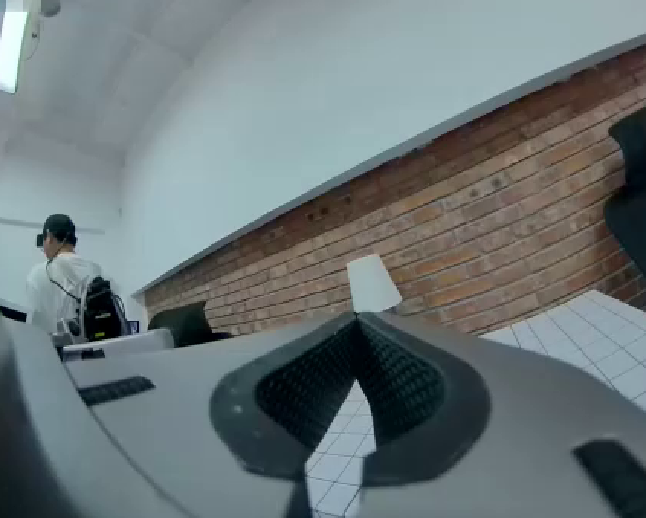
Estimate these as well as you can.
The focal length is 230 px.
<question>Say the depth of the spot at pixel (513,97).</question>
<answer>467 mm</answer>
<question>Depth of the spot at pixel (263,16) from the viewer?</question>
<answer>993 mm</answer>
<question>How far off is the spot at pixel (513,97) from the spot at pixel (263,16)?</question>
<answer>1595 mm</answer>
<question>I'd like to know which is nearer the camera: the spot at pixel (197,123) or the spot at pixel (541,35).</question>
<answer>the spot at pixel (541,35)</answer>
